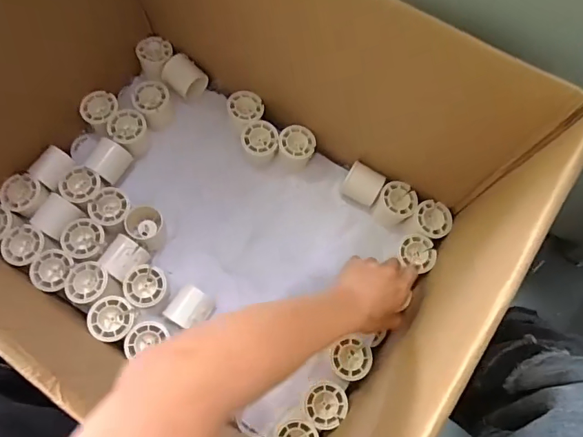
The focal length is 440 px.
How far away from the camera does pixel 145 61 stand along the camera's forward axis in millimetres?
703

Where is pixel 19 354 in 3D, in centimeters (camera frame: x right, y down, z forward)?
(-18.1, 9.1, 29.5)

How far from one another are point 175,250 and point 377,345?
1.061 ft

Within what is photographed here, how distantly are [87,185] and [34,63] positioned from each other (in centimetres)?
18.3

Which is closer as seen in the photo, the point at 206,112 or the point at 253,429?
the point at 253,429

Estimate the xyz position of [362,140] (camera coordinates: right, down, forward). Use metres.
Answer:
(0.111, -0.121, 0.691)

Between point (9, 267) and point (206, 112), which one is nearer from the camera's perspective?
point (9, 267)

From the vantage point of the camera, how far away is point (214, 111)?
71.2 centimetres

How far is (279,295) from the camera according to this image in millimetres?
642

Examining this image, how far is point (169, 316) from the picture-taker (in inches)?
23.10

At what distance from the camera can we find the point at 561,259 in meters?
0.760

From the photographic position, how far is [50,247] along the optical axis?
2.004 feet

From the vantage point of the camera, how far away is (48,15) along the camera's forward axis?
0.625m

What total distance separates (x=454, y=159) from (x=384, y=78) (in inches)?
5.95

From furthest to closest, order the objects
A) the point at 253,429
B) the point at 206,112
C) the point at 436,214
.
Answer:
the point at 206,112, the point at 436,214, the point at 253,429

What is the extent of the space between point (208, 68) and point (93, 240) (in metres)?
0.333

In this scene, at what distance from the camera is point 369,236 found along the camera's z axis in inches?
25.93

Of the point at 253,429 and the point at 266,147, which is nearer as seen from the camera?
the point at 253,429

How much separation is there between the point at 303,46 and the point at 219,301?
40.0 centimetres

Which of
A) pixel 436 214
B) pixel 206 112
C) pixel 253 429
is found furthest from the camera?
pixel 206 112

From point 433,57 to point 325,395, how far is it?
45.7 cm

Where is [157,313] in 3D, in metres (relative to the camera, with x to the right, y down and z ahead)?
(-0.187, 0.132, 0.618)

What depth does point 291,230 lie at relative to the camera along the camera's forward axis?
68.3cm
